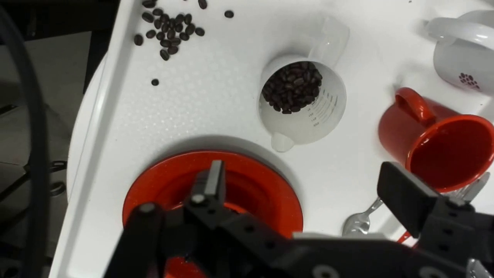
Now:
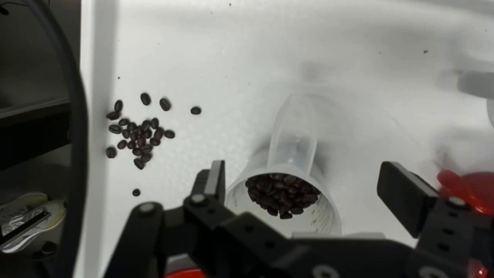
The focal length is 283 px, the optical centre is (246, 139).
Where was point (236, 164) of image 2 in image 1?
[252, 68]
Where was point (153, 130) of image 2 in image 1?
[185, 25]
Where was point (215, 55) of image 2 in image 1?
out of view
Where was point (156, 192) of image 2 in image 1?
[175, 84]
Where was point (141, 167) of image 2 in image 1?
[166, 58]
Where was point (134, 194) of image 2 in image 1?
[153, 83]
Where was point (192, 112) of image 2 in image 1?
[225, 14]
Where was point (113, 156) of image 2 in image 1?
[140, 44]
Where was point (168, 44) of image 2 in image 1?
out of view
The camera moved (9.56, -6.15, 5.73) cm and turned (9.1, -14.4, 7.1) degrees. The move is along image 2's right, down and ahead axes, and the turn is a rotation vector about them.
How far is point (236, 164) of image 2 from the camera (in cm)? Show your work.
Match in image 1: (252, 68)
Lens distortion: small
Without the rotation = (252, 68) rotated by (-9.1, 14.4, -7.1) degrees = (318, 108)
Shift in x = 318 - 236 = 82 px
Pixels from centre = 318 - 246 = 72 px
Depth = (focal length * move right - pixels from centre * move ahead) / shift = (283 * 9.56 - 72 * 5.73) / 82 = (2705.48 - 412.56) / 82 = 2292.92 / 82 = 28.0 cm
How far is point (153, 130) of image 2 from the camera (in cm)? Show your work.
Match in image 1: (185, 25)
Lens distortion: small
Without the rotation = (185, 25) rotated by (-9.1, 14.4, -7.1) degrees = (248, 80)
Shift in x = 248 - 153 = 95 px
Pixels from centre = 248 - 246 = 2 px
Depth = (focal length * move right - pixels from centre * move ahead) / shift = (283 * 9.56 - 2 * 5.73) / 95 = (2705.48 - 11.46) / 95 = 2694.02 / 95 = 28.4 cm
